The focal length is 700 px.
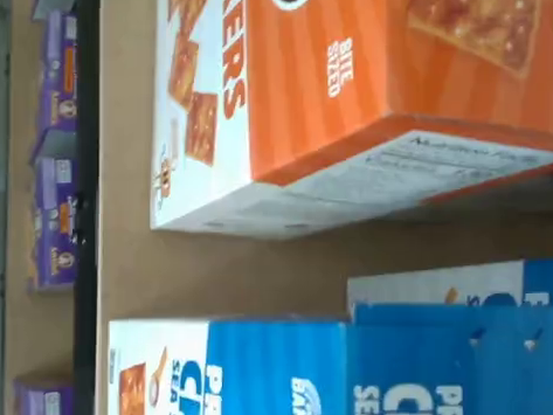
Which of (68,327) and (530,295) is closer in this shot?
(530,295)

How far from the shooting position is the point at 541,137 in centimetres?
16.7

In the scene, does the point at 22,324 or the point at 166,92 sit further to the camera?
the point at 22,324

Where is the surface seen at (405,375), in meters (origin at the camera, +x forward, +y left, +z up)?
(0.138, -0.025, -0.033)

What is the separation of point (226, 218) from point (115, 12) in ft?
0.427

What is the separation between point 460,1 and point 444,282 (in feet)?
0.528

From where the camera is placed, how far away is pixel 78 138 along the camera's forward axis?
0.392 metres

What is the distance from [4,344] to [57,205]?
0.292 metres

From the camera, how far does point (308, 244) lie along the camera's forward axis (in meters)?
0.369

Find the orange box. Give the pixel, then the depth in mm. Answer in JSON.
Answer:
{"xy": [395, 63], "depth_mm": 154}

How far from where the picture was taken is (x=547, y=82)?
0.168 m

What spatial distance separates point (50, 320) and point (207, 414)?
2.538ft

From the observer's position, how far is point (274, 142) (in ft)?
0.681

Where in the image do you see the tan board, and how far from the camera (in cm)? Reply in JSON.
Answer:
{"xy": [255, 279], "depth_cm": 35.5}

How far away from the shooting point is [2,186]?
99.9 centimetres

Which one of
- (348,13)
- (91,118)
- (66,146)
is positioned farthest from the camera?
(66,146)

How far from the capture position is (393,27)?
15.6cm

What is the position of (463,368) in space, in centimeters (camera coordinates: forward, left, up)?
(14.2, -3.8, -3.3)

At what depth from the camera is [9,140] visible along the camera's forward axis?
958mm
